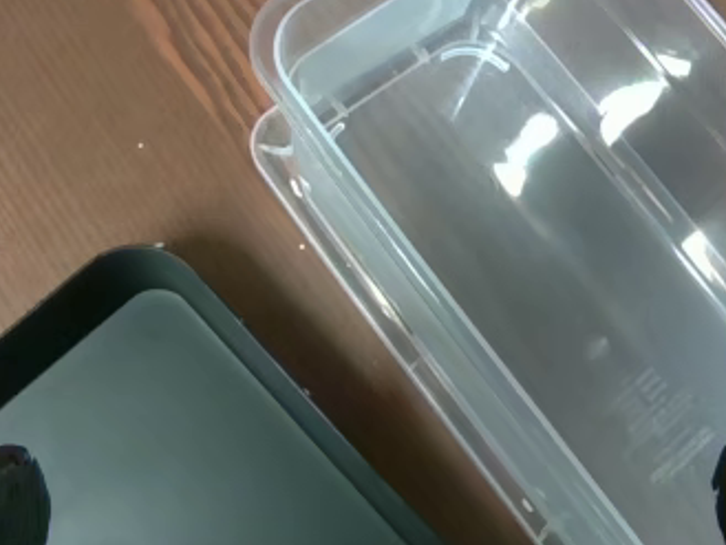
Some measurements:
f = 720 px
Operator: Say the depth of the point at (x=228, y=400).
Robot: 286 mm
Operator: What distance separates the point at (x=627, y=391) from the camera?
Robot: 305 mm
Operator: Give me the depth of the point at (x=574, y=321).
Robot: 308 mm
